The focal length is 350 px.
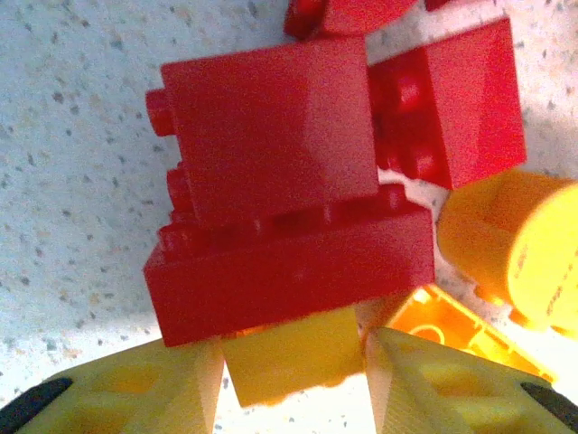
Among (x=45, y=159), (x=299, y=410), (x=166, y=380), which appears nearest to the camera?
(x=166, y=380)

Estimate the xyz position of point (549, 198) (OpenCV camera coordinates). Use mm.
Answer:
(62, -4, 82)

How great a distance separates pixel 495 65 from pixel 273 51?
0.05 metres

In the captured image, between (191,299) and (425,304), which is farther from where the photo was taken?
(425,304)

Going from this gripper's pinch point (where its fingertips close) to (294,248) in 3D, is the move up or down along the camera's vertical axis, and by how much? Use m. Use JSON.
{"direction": "up", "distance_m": 0.028}

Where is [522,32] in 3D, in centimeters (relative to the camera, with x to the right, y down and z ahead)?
(6.9, -5.4, 10.2)

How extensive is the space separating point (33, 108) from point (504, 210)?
0.12 metres

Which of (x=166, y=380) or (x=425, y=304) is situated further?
(x=425, y=304)

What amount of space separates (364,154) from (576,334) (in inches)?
3.22

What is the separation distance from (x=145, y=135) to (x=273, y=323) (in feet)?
0.19

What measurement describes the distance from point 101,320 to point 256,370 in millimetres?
54

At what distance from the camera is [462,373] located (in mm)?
68

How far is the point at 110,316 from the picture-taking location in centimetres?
10.4

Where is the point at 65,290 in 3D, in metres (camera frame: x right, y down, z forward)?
(-0.064, 0.021, 0.100)

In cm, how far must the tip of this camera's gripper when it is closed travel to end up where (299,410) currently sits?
4.7

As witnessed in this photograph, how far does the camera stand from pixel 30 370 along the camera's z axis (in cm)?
10.4

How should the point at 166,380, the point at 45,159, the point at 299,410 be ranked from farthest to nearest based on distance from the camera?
the point at 299,410, the point at 45,159, the point at 166,380

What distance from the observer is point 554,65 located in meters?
0.11

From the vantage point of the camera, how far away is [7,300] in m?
0.10

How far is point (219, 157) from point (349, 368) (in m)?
0.06

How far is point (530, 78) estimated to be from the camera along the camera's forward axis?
0.11 metres

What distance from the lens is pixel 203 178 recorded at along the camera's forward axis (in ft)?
0.22

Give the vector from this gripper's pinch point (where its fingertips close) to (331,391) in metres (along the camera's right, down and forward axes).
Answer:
(0.014, 0.028, 0.031)

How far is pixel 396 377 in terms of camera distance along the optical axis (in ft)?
0.21

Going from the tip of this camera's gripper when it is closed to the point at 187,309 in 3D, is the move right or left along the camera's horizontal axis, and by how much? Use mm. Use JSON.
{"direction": "left", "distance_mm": 23}

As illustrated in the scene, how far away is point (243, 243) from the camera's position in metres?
0.07

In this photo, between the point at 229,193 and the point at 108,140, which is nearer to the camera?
the point at 229,193
